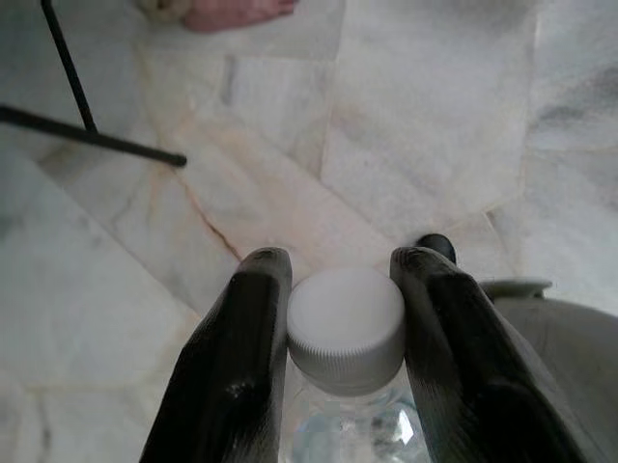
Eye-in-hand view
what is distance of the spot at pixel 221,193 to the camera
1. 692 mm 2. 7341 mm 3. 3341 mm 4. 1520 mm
1.
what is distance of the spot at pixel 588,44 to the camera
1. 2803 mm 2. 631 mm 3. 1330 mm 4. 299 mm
2.
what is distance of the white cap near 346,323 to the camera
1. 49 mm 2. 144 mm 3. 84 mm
3.
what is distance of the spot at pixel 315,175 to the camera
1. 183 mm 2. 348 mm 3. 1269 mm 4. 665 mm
4.
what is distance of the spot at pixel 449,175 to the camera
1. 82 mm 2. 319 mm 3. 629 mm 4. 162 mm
3.
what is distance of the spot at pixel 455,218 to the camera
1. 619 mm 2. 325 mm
1.
